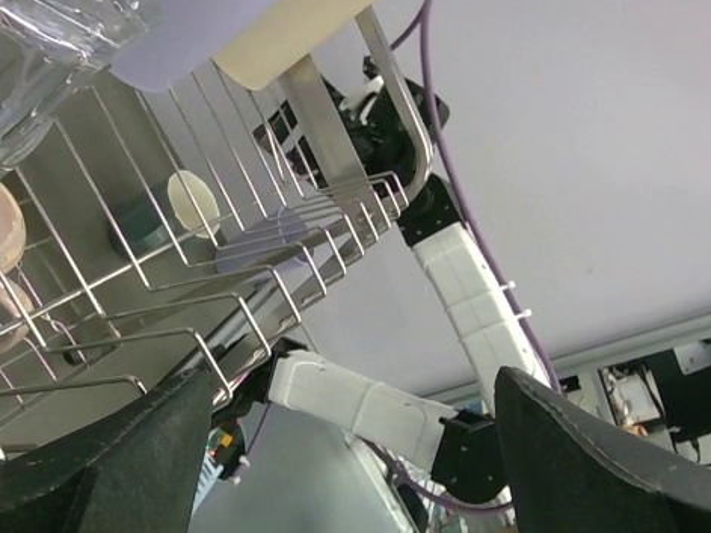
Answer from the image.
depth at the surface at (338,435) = 986 millimeters
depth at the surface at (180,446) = 122 millimeters
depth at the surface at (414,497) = 1106 millimeters
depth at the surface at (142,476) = 100 millimeters
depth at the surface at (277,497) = 785 millimeters
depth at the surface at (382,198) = 432 millimeters
